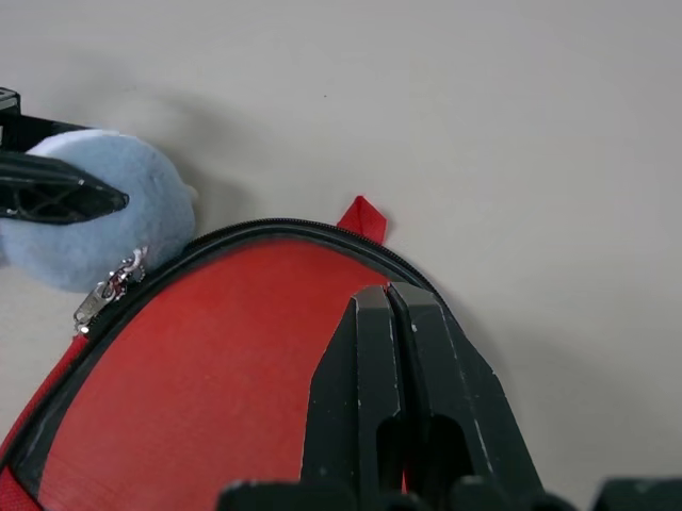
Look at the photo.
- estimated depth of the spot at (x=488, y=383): 2.5 inches.
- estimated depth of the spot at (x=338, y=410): 2.4 inches.
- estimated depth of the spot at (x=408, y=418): 2.5 inches.
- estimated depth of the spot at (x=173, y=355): 6.6 inches.
